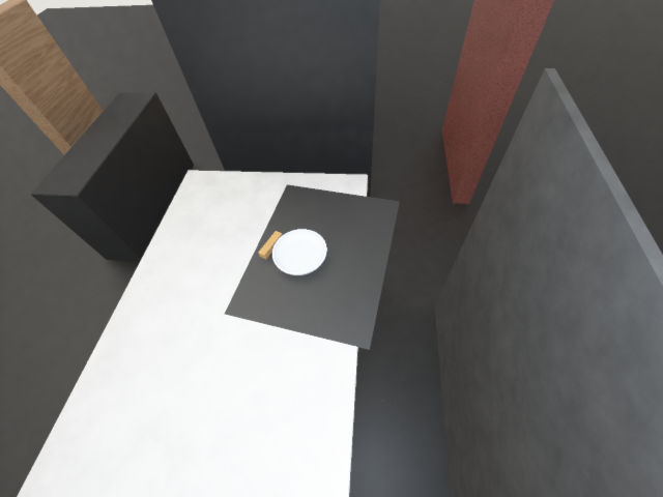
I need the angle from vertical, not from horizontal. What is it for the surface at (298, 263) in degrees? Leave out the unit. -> 90
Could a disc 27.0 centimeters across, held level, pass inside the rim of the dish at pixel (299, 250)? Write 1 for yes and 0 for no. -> 0
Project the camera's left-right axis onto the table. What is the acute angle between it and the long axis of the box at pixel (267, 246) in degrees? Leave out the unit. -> 61
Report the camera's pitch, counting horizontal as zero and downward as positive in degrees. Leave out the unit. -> 55
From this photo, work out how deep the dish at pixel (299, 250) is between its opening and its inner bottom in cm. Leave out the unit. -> 2.0
